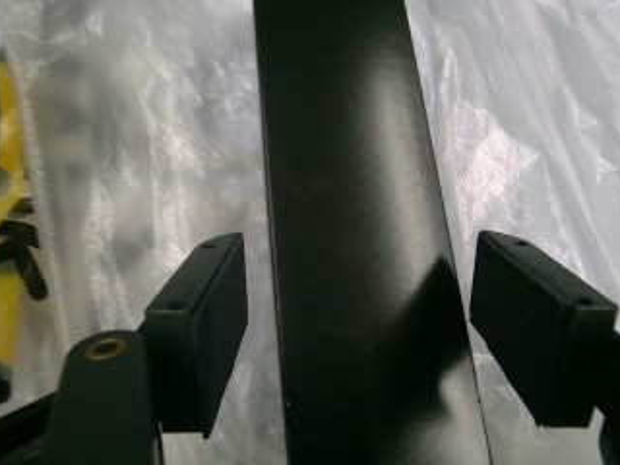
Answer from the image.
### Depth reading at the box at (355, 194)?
3.5 in

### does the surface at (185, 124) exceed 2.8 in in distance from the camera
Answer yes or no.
yes

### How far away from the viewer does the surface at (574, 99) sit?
6.2 in

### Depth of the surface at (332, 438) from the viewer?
3.0 in

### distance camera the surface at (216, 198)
6.2 in

